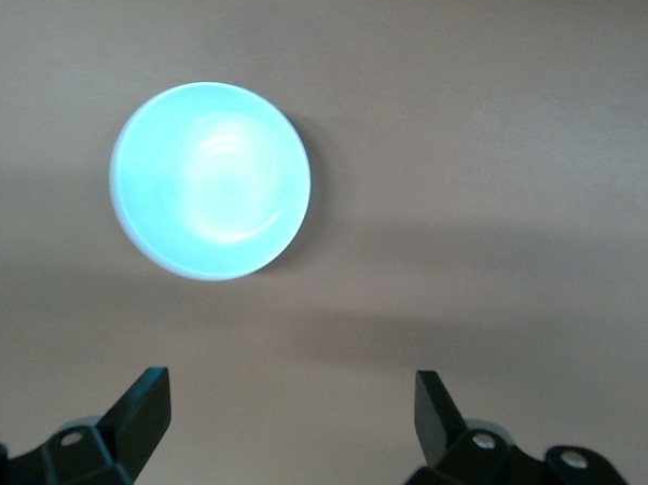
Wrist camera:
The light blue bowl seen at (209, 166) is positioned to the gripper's left.
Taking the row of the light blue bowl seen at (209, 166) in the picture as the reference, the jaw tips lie below it.
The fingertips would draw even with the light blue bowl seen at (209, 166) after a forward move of 140 millimeters.
